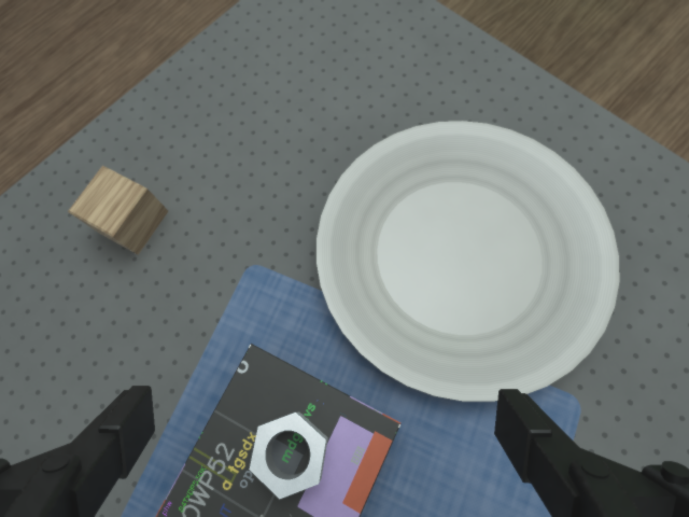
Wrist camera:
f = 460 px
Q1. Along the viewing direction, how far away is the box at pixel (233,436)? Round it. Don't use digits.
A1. twenty-seven centimetres

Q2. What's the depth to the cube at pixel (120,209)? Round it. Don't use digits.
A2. thirty-one centimetres

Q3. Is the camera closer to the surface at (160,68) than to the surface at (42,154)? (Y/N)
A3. Y

